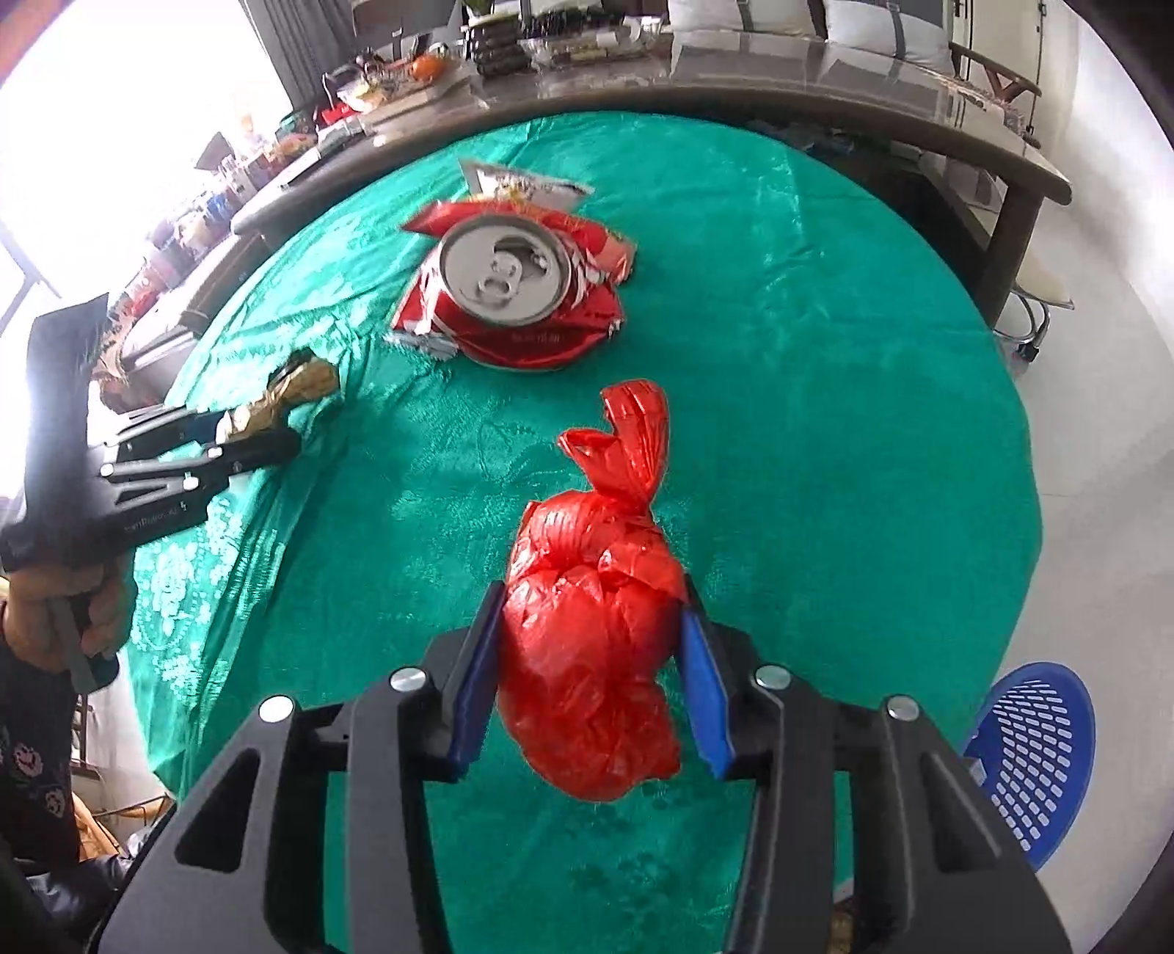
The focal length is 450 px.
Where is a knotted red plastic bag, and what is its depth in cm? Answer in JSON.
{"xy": [595, 632], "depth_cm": 9.9}
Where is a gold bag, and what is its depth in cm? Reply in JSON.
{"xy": [294, 390], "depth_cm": 19.7}
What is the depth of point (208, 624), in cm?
16.8
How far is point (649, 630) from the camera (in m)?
0.101
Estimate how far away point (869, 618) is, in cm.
12.8
